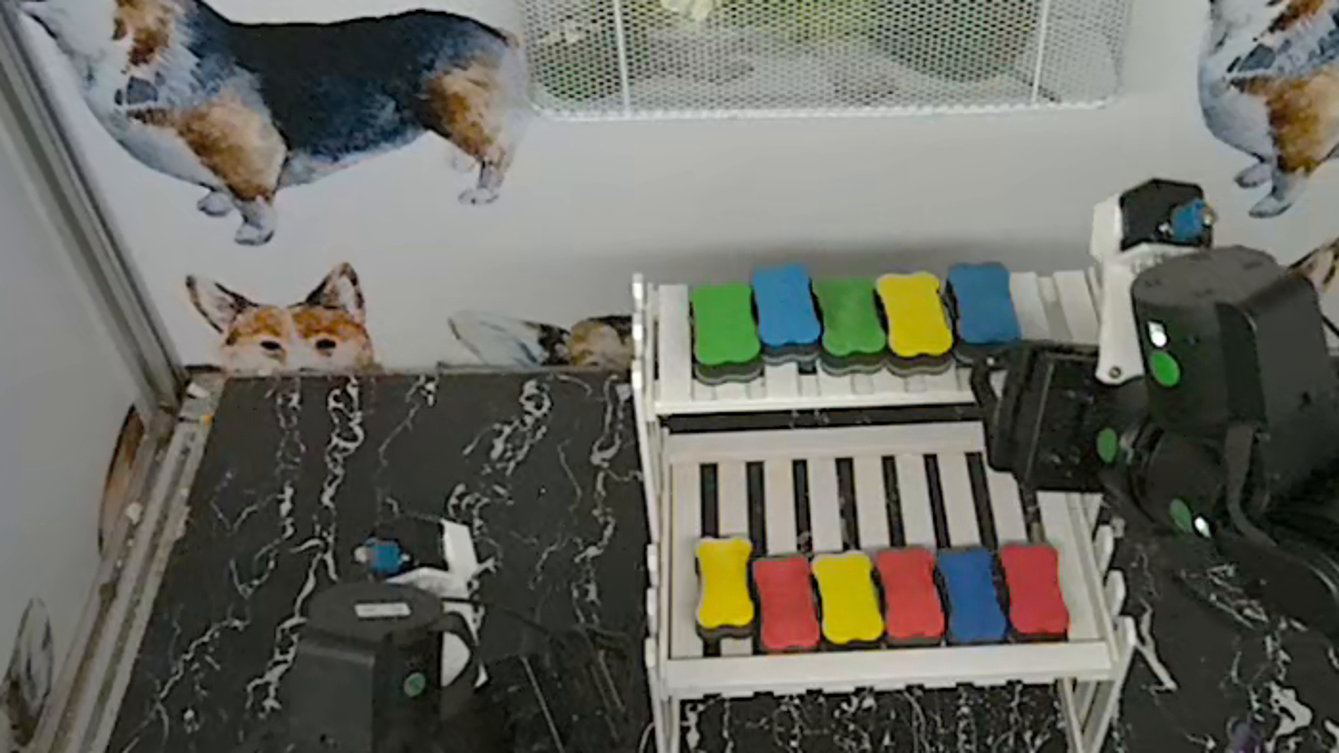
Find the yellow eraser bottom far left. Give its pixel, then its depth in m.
(723, 564), 0.923 m
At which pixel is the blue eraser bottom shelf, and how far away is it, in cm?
(974, 612), 89.6 cm
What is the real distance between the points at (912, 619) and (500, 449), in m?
0.453
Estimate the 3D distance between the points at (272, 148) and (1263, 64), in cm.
75.4
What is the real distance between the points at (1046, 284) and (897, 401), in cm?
13.6
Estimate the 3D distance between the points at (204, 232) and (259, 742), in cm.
67.6
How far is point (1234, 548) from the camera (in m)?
0.559
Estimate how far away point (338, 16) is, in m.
1.013
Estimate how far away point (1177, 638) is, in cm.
107.2
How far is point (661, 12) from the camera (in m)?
0.858
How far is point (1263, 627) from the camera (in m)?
1.068
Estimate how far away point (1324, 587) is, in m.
0.516
